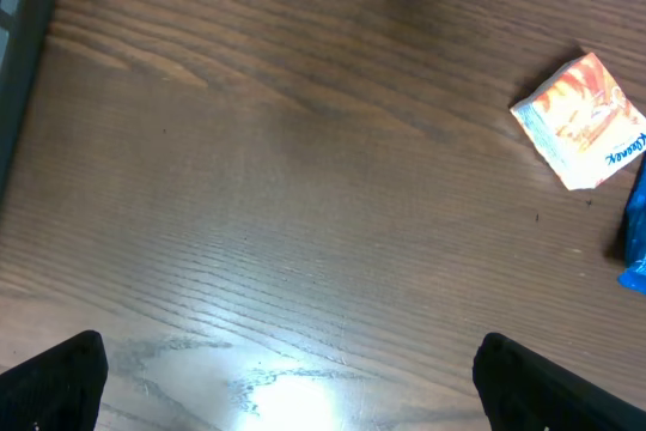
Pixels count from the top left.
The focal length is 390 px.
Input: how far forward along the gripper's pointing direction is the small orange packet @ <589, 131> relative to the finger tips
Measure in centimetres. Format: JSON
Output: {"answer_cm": 17.9}
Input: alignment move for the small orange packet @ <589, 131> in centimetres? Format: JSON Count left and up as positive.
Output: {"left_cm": -19.7, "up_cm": 1.2}
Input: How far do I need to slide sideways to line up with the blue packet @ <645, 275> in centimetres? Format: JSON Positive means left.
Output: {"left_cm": -25.7}
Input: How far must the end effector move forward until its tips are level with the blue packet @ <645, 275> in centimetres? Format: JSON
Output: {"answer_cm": 15.9}
